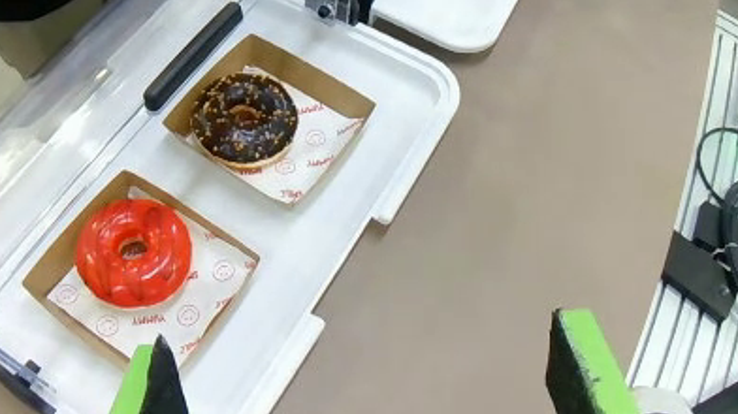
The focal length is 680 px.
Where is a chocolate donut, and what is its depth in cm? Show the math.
Position in the image: (247, 117)
Edge pixels: (191, 121), (296, 121)
Span in the image = 296 - 191 = 105 px
True span ≈ 9.2 cm
Distance from the camera = focal length · true span / span in the image = 680 · 9.2 / 105 = 59.6 cm
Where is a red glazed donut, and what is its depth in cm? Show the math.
Position in the image: (134, 245)
Edge pixels: (76, 254), (191, 254)
Span in the image = 191 - 76 = 115 px
True span ≈ 9.0 cm
Distance from the camera = focal length · true span / span in the image = 680 · 9.0 / 115 = 53.2 cm
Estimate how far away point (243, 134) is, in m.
0.586
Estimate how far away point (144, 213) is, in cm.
52.9
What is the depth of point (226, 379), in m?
0.484
